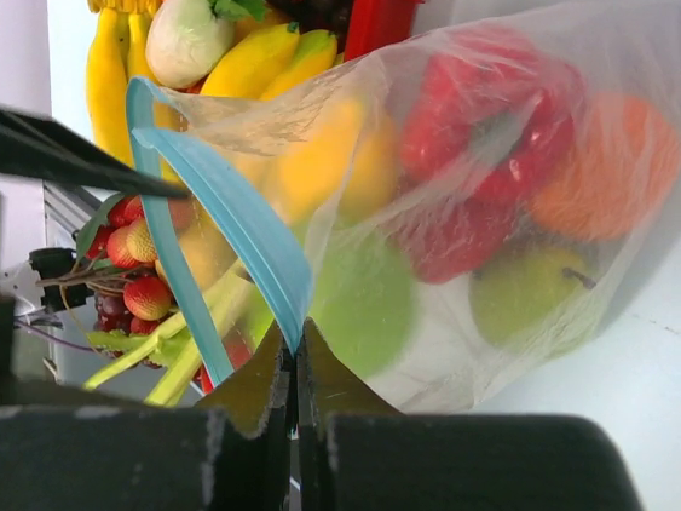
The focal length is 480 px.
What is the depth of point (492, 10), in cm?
30.5
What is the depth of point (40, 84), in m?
0.859
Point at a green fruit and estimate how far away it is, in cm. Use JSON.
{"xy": [526, 291], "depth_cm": 31.6}
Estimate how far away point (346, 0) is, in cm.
31.7
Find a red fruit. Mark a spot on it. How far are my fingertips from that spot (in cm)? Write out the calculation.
Where the fingertips would meet: pixel (293, 325), depth ~ 14.9 cm
Red fruit: pixel (117, 250), depth ~ 41.9 cm
Ahead = object depth - fingertip depth = 41.9 - 14.9 = 27.0 cm
Right of the fingertips ~ -15.6 cm
Down from the fingertips ~ -3.6 cm
Total distance = sqrt(ahead**2 + right**2 + down**2) = sqrt(27.0**2 + (-15.6)**2 + (-3.6)**2) = 31.4 cm
